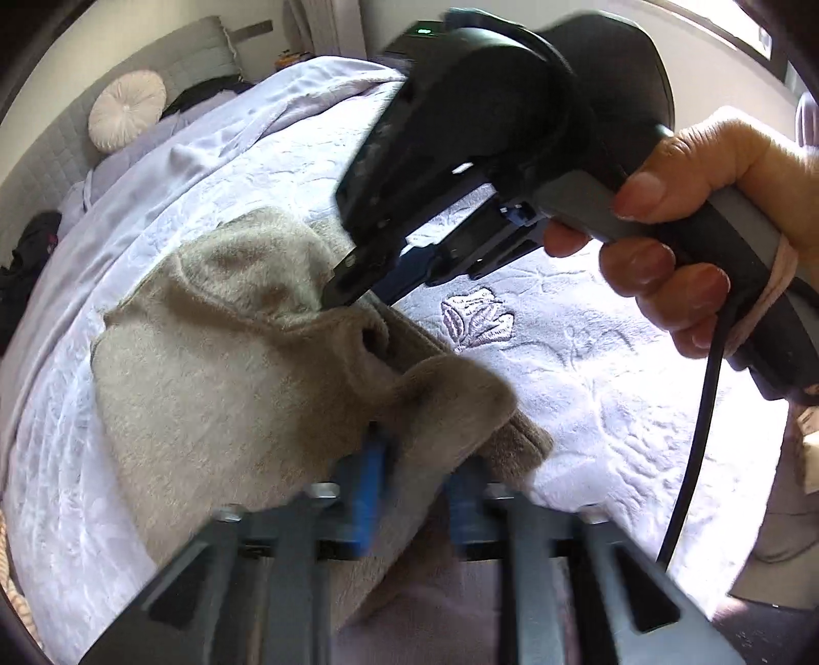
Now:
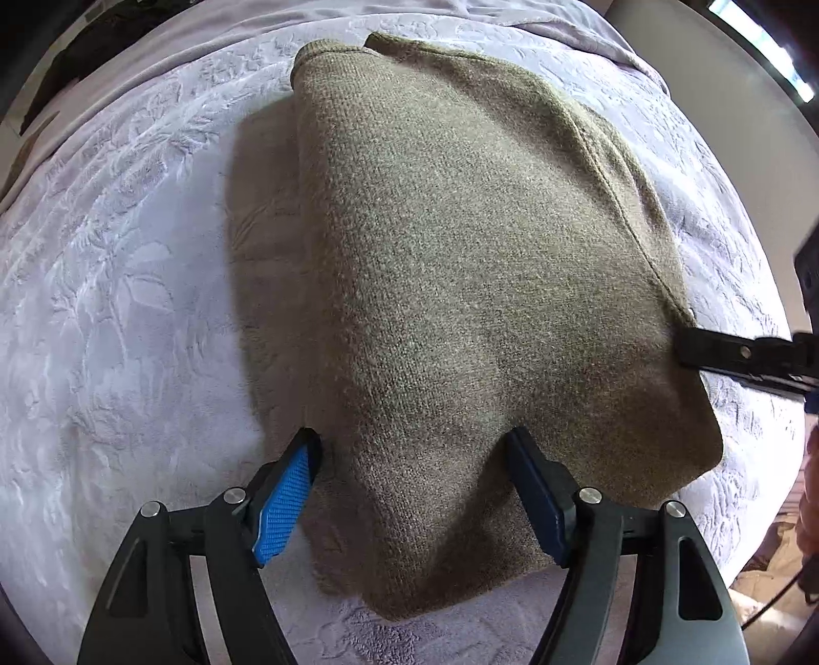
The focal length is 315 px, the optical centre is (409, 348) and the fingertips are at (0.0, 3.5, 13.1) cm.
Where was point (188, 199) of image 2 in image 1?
[100, 465]
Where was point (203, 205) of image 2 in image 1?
[107, 467]
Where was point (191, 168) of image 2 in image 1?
[92, 441]
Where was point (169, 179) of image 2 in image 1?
[87, 452]
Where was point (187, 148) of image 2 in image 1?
[85, 425]
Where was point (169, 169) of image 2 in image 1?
[84, 443]
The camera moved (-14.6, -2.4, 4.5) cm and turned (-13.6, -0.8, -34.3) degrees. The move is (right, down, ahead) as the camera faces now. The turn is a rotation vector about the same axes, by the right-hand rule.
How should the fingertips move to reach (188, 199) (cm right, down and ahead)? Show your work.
Same point in image 1: (100, 465)
Lens distortion: too large to triangulate
Depth ≈ 13.6 cm
Right of the camera ≈ -13.1 cm
Down from the camera ≈ -8.8 cm
Offset = (right, down, depth) - fingertips = (-13.1, -8.8, 13.6) - (0.0, 3.5, 13.1) = (-13.1, -12.3, 0.5) cm
Between the fingers? no
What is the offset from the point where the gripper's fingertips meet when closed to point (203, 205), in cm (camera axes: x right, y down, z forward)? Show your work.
Same point in image 1: (107, 467)
Lens distortion: too large to triangulate
Depth ≈ 13.7 cm
Right of the camera ≈ -11.8 cm
Down from the camera ≈ -8.1 cm
Offset = (right, down, depth) - fingertips = (-11.8, -8.1, 13.7) - (0.0, 3.5, 13.1) = (-11.8, -11.6, 0.6) cm
Between the fingers? no
